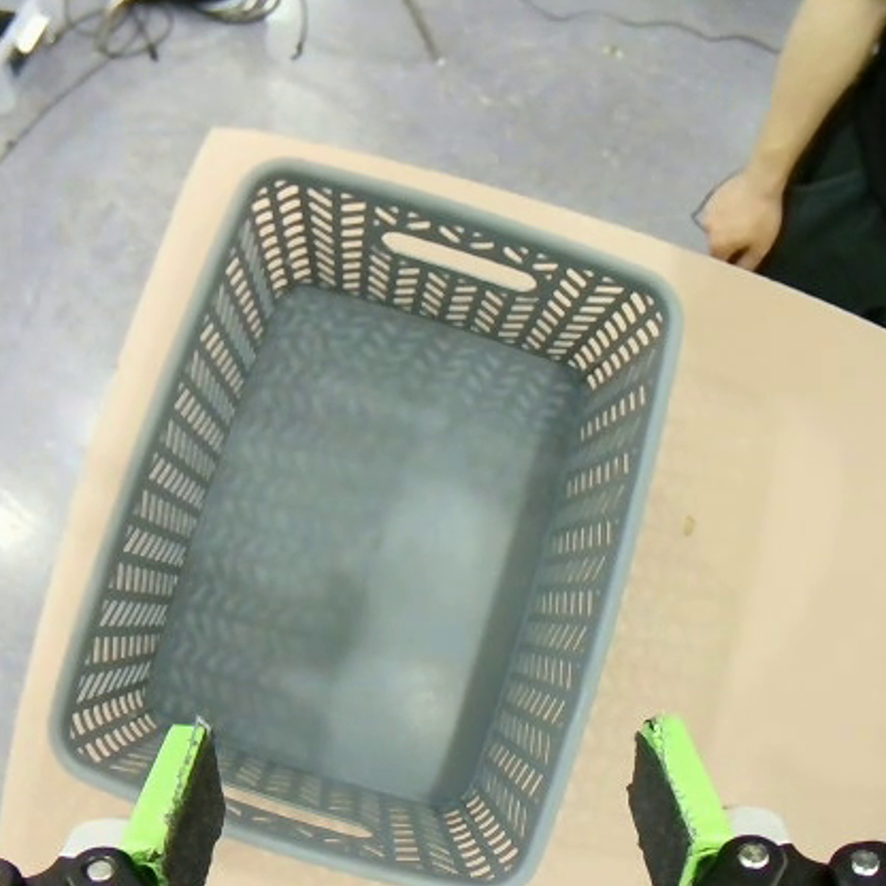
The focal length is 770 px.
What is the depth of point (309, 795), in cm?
38.7
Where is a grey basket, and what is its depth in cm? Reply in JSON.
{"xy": [384, 346], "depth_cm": 46.5}
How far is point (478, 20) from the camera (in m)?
1.492
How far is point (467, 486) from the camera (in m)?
0.458
